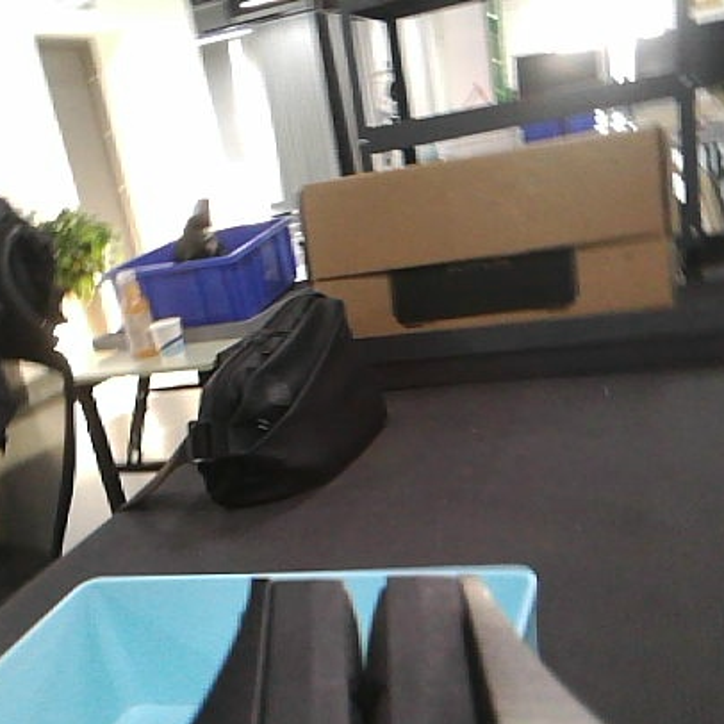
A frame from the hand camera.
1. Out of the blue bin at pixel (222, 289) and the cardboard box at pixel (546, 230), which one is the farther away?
the blue bin
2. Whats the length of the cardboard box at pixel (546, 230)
46.5 centimetres
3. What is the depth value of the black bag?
91.8 centimetres
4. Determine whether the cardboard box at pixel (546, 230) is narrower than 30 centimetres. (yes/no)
yes
